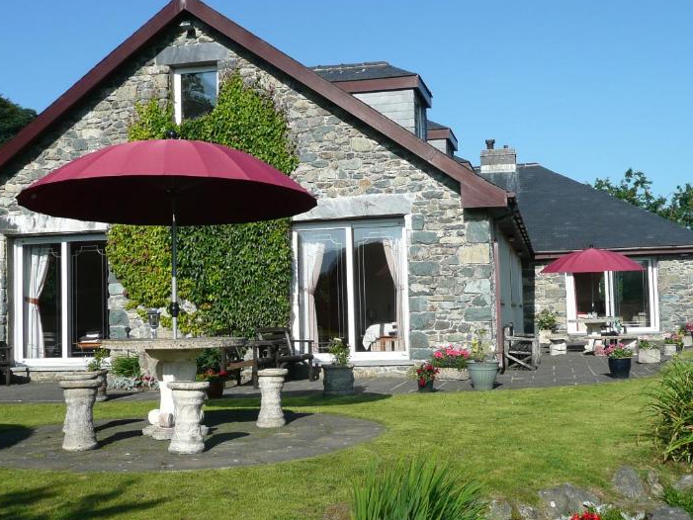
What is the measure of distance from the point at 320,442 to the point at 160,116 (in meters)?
8.49

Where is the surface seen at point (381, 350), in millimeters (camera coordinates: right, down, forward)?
(592, 1535, 12971)

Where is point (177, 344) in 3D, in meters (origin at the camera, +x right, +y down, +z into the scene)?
(-1.38, 0.69, 6.33)

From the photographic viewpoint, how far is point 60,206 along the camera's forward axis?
287 inches

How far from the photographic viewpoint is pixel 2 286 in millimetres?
13891

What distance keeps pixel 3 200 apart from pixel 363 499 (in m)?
11.7

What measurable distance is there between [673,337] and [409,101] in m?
8.47

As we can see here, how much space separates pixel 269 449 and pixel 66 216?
3.06 metres

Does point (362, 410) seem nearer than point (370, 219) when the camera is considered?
Yes

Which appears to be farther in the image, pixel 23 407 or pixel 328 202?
pixel 328 202

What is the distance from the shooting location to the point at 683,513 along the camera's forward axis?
548 cm

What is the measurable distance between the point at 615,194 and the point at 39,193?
34.4m

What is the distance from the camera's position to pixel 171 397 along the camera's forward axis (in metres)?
7.14

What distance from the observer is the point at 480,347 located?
11.9 metres

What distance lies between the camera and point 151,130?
13405 millimetres

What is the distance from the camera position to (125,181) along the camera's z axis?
6.85m

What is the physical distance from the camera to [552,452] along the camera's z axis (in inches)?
252

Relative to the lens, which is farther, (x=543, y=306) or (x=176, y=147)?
(x=543, y=306)

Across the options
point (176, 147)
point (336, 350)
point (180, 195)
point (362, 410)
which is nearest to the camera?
point (176, 147)

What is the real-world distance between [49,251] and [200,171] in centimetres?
925

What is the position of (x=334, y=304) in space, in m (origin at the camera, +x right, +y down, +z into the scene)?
(-0.20, 0.77, 13.11)

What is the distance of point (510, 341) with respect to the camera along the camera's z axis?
14112 millimetres

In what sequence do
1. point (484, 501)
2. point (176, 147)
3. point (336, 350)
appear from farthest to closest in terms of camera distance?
point (336, 350), point (176, 147), point (484, 501)
